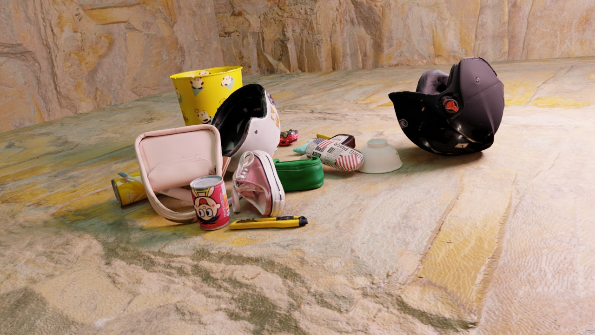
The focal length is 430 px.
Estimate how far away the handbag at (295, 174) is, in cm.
101.1
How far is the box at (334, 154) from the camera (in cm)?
106.2
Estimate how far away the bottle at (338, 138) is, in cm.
117.3
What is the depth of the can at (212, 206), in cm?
84.7
